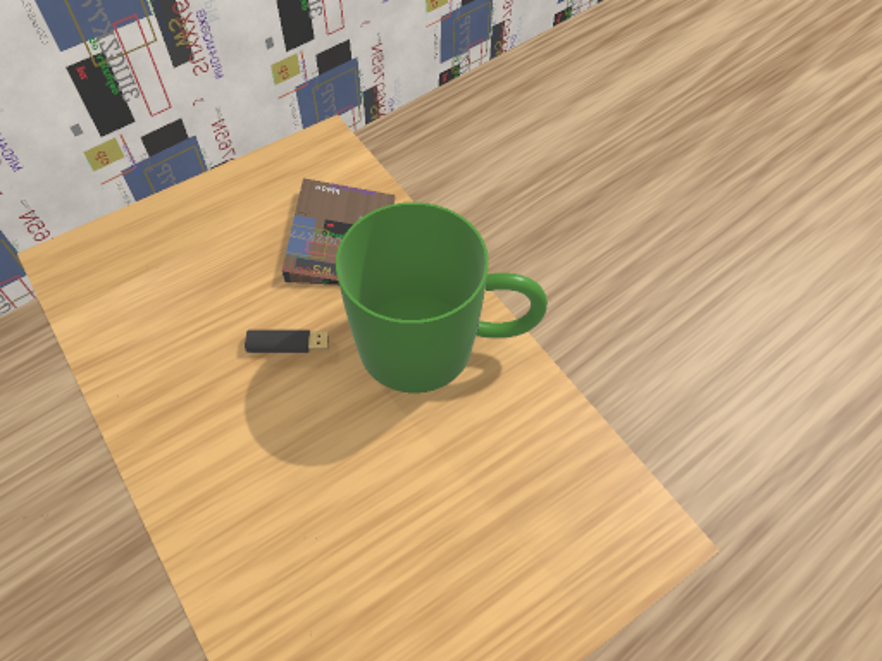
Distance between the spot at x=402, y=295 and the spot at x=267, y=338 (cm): 9.3
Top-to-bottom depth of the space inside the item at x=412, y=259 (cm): 8.6
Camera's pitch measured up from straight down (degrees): 32
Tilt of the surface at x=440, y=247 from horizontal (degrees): 87
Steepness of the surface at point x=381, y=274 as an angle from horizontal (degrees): 86
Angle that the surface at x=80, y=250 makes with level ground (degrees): 0
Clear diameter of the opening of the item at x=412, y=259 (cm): 8.1
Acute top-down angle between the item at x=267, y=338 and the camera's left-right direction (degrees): 0
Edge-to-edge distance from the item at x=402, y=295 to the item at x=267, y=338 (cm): 1.8
